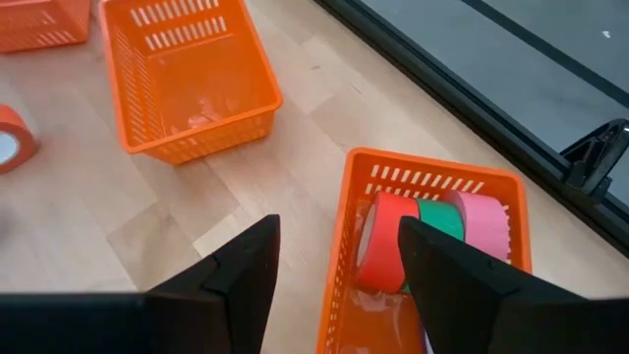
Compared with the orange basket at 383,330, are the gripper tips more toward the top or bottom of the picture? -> top
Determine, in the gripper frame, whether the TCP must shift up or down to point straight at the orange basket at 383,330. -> down
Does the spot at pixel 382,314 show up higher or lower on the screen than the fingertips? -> lower
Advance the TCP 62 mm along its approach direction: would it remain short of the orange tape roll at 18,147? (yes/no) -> yes
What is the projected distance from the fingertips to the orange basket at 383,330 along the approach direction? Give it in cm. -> 7.1
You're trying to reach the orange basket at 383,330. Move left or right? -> right
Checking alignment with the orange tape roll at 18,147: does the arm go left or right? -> left
